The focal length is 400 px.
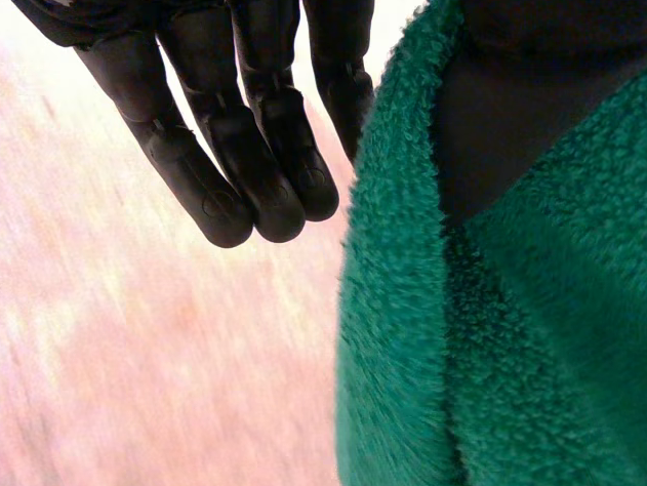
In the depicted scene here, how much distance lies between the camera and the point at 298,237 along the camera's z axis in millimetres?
542

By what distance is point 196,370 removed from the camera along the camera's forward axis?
1.615 ft

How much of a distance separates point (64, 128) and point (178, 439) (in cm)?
42.8

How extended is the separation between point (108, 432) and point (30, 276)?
0.700 ft

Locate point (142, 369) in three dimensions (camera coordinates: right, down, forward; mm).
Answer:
(-221, 154, 486)

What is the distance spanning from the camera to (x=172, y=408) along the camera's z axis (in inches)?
18.92

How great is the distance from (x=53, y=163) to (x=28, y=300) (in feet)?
0.59

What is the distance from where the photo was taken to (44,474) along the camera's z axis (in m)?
0.45

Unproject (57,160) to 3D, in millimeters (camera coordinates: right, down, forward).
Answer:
(-348, -108, 524)

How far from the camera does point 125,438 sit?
0.47 meters

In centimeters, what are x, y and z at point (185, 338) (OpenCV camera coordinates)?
(-17.2, 11.9, 49.9)

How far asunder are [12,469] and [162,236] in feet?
1.01

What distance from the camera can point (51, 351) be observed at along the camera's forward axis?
47.9 cm

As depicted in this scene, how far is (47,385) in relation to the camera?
1.546ft

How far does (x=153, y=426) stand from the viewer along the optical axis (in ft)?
1.56

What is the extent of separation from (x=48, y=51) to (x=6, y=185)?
0.643ft

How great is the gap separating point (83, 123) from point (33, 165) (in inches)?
3.28

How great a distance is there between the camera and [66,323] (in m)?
0.49
